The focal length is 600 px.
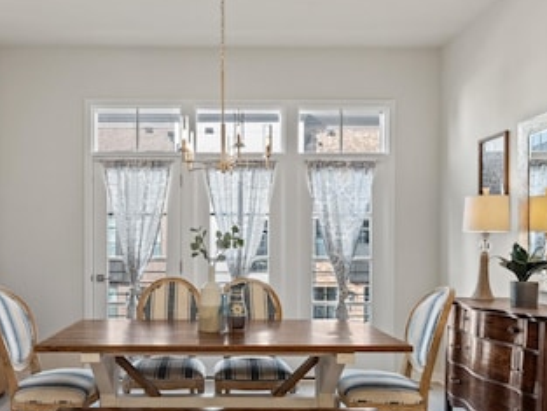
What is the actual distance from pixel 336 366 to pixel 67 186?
324 centimetres

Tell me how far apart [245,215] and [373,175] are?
1204mm

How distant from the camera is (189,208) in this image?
17.6 ft

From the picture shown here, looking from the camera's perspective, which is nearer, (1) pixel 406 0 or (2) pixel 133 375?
(2) pixel 133 375

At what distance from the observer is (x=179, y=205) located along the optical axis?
535 cm

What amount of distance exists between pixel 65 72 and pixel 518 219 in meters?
3.88

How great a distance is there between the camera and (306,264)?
544 centimetres

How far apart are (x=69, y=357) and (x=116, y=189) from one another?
5.25ft

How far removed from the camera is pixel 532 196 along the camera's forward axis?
13.2 ft

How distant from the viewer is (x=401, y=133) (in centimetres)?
558

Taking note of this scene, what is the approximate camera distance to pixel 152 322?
138 inches

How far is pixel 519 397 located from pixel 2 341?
266cm

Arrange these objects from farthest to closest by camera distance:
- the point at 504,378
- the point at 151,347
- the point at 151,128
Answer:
the point at 151,128 > the point at 504,378 > the point at 151,347

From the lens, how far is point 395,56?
562 cm

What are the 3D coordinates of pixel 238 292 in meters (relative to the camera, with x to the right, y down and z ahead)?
(-0.20, 0.48, 3.26)

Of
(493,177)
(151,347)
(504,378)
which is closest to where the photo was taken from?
(151,347)

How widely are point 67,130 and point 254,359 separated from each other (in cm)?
285

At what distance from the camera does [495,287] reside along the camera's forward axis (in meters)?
4.44

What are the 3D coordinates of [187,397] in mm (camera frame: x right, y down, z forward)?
(-452, 1010, 3047)

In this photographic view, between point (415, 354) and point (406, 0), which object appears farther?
point (406, 0)

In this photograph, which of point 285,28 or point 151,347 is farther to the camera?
point 285,28

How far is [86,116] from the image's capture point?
528 centimetres

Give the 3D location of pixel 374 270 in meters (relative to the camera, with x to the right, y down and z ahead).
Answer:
(0.90, 0.60, 5.53)
